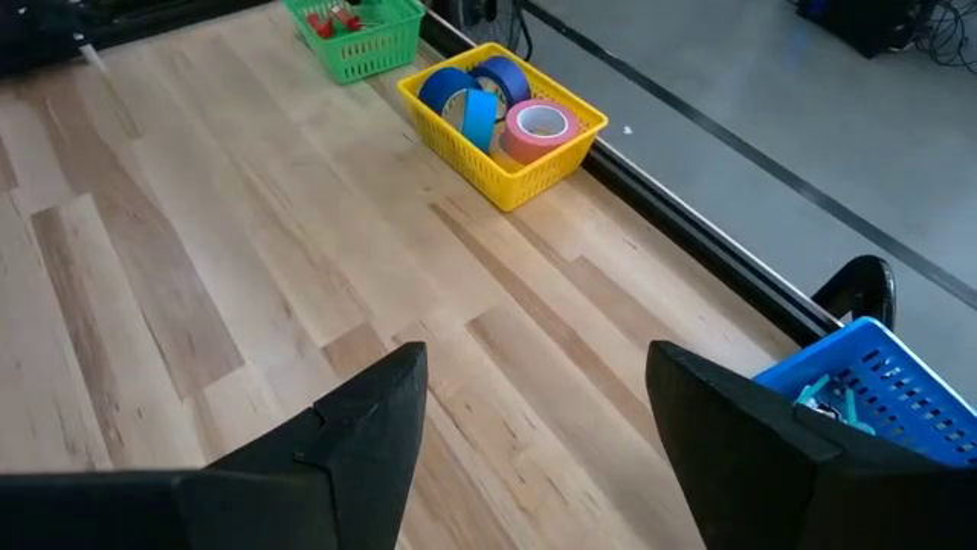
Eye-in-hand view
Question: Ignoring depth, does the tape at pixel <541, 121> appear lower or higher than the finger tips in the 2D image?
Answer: higher

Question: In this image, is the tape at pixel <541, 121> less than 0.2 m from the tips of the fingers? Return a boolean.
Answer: false

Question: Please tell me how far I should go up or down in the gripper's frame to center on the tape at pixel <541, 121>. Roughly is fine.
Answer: up by 3 cm

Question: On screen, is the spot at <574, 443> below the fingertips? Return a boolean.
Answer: true

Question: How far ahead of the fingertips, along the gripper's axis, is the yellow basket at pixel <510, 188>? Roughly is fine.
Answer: 28 cm

